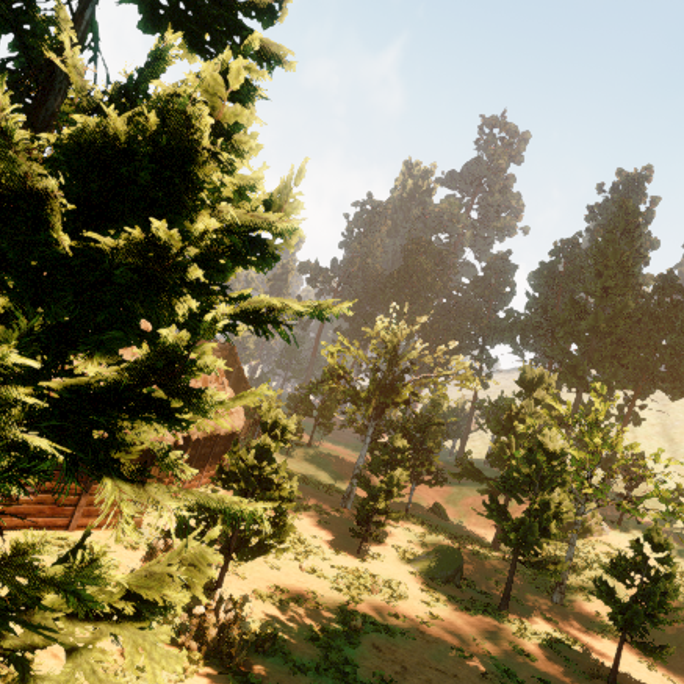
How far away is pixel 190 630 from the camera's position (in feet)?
44.3

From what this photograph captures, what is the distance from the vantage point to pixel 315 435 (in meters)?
67.0

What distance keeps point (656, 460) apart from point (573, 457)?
13.6 ft

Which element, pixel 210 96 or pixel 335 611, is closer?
pixel 210 96

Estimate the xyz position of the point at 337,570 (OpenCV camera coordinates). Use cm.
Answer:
(-12, 994, 2156)

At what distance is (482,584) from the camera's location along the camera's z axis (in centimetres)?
2600

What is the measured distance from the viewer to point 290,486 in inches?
611

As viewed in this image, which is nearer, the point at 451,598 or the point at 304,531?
the point at 451,598

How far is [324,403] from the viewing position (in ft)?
164

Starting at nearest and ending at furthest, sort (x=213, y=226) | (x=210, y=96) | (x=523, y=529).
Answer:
(x=213, y=226) < (x=210, y=96) < (x=523, y=529)

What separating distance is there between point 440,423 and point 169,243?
3092cm

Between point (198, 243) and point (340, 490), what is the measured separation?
36.6 metres

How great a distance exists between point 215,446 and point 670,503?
960 inches

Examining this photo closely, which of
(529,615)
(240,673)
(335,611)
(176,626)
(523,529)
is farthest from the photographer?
(529,615)

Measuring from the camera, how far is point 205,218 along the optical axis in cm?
336

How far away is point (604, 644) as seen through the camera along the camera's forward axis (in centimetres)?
2238

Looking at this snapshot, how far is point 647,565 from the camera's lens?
18452mm

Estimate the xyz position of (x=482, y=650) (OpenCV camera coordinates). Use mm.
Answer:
(5191, 11290, 17586)

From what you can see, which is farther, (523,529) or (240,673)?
(523,529)

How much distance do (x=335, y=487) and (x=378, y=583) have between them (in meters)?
17.0

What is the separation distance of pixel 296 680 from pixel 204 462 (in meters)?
15.9

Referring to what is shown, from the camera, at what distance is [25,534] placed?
8.57 feet

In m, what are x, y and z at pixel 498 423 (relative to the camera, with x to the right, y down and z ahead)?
(12.50, 6.49, 38.47)
